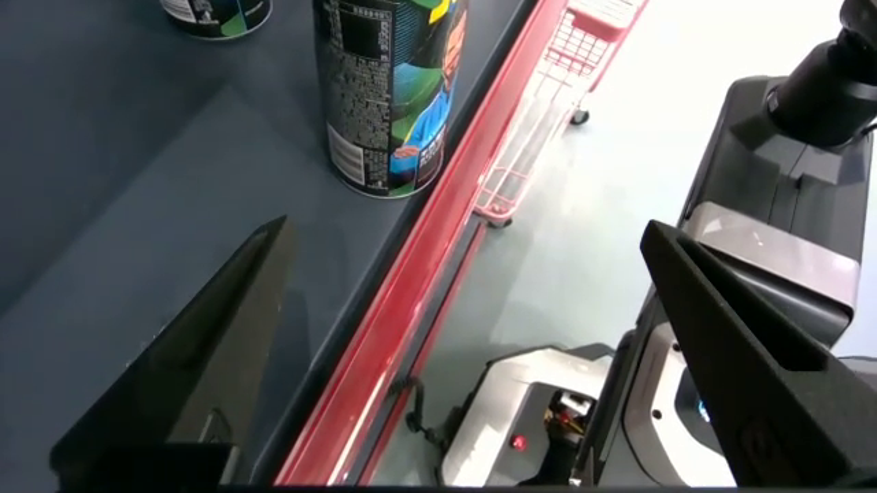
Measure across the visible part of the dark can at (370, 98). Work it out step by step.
True size ≈ 6.2 cm
Edge pixels: (322, 98), (452, 98)
Size in the image = 452 - 322 = 130 px
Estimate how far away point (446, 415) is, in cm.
104.8
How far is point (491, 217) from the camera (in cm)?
120.4
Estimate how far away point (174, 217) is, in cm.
23.8
